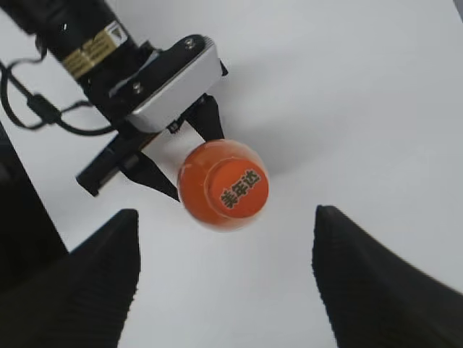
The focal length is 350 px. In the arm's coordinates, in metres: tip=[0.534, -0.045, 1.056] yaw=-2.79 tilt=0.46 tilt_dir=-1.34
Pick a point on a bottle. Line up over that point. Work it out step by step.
Bottle: at (222, 175)
Where the gripper would land: (221, 217)
Gap right in the picture ≈ 0.000 m
Gap up in the picture ≈ 0.019 m
Picture right, in the arm's axes = (cos(yaw), sin(yaw)) = (cos(-2.79), sin(-2.79)) = (-0.939, -0.344)
Picture up, in the arm's axes = (-sin(yaw), cos(yaw)) = (0.344, -0.939)
Move = gap right · picture right + gap up · picture up = 0.000 · (-0.939, -0.344) + 0.019 · (0.344, -0.939) = (0.007, -0.018) m
New position = tip + move = (0.534, -0.045) + (0.007, -0.018) = (0.541, -0.063) m
Length of the move = √(0.007² + (-0.018)²) = 0.019 m
Lined up to begin with (within 0.02 m)? 0.019 < 0.02, so yes
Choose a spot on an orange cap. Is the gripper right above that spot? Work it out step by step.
Orange cap: at (236, 191)
Where the gripper would land: (221, 217)
Gap right in the picture ≈ 0.007 m
Gap up in the picture ≈ 0.012 m
Picture right, in the arm's axes = (cos(yaw), sin(yaw)) = (cos(-2.79), sin(-2.79)) = (-0.939, -0.344)
Picture up, in the arm's axes = (-sin(yaw), cos(yaw)) = (0.344, -0.939)
Move = gap right · picture right + gap up · picture up = 0.007 · (-0.939, -0.344) + 0.012 · (0.344, -0.939) = (-0.002, -0.014) m
New position = tip + move = (0.534, -0.045) + (-0.002, -0.014) = (0.532, -0.059) m
Length of the move = √((-0.002)² + (-0.014)²) = 0.014 m
Lined up (within 0.02 m)? 0.014 < 0.02, so yes
